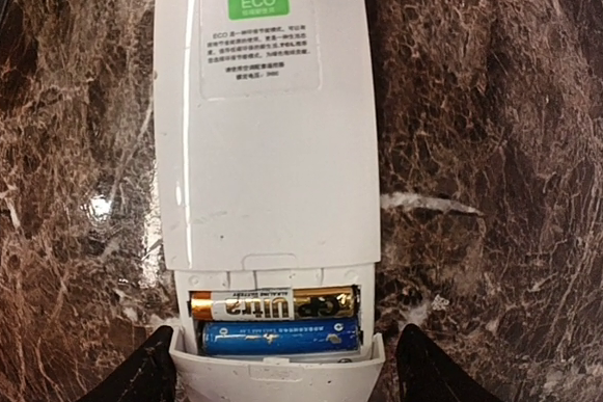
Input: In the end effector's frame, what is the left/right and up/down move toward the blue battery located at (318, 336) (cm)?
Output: right by 1 and up by 1
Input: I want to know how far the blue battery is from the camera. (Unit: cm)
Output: 9
